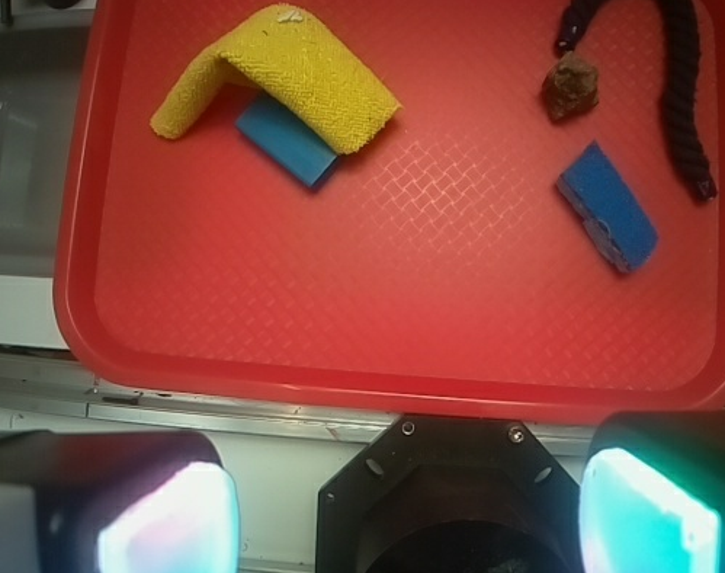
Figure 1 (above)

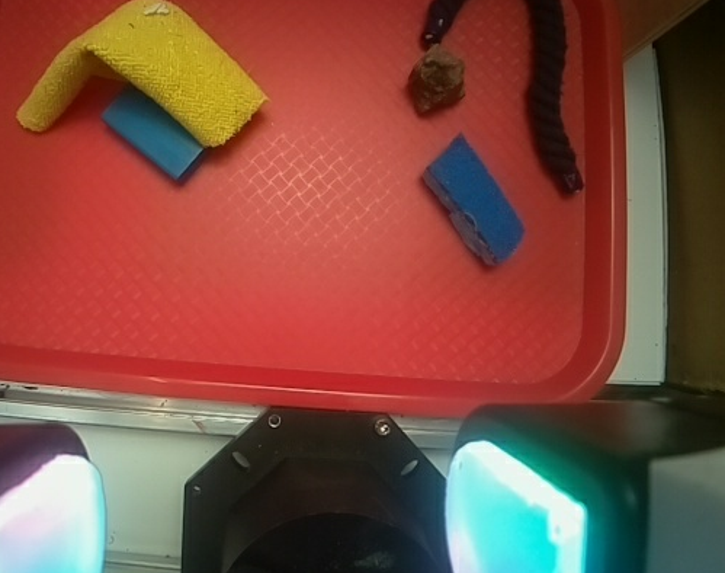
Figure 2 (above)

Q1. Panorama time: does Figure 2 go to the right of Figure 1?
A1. Yes

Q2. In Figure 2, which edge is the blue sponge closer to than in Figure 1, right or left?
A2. Left

